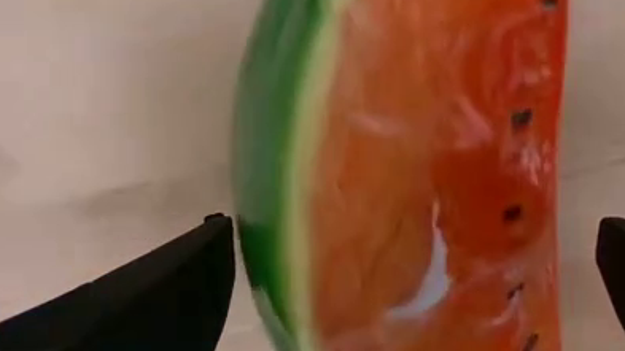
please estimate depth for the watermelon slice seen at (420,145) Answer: Roughly 7.5 cm
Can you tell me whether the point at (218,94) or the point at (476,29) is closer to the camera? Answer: The point at (476,29)
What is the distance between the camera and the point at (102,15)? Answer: Roughly 10.0 cm
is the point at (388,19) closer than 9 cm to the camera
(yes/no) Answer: Yes
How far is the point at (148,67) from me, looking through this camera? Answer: Roughly 10.4 cm
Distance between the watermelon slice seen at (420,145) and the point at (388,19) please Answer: Roughly 1.9 cm
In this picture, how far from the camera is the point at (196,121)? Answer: Roughly 10.9 cm
